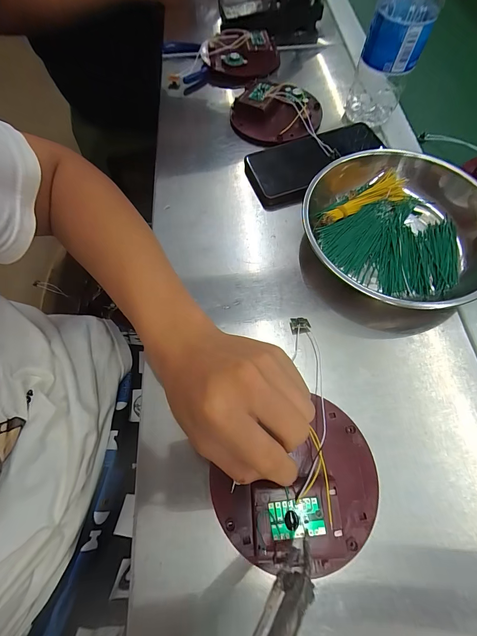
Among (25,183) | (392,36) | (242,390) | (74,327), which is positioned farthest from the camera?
(74,327)

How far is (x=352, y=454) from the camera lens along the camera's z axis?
8.77 inches

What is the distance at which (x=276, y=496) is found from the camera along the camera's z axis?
201mm

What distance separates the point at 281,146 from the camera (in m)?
0.356

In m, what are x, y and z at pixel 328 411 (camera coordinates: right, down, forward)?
(0.073, 0.075, 0.237)

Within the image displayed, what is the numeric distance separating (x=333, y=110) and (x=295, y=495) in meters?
0.466

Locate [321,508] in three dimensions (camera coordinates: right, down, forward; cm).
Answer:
(5.5, 12.8, 19.6)

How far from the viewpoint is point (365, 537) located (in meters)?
0.202

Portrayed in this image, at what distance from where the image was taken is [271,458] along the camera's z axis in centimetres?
17.0

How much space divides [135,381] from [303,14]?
64.6cm

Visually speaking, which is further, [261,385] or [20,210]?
[20,210]

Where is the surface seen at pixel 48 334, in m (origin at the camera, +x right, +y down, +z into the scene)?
(-0.228, 0.020, 0.351)

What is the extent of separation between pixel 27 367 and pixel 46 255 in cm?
49.3

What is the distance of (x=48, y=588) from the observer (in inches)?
11.17

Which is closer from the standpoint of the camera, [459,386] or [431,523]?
[431,523]

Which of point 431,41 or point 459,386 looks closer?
point 459,386

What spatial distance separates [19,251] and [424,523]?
1.247ft

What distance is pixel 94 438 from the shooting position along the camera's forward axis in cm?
31.5

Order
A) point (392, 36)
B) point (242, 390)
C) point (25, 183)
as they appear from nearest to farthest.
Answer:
point (242, 390) → point (25, 183) → point (392, 36)

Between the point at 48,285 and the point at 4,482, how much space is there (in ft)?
1.930

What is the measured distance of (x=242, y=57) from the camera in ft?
1.408

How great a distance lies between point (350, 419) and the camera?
0.236 metres

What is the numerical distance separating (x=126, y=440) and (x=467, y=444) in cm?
33.8
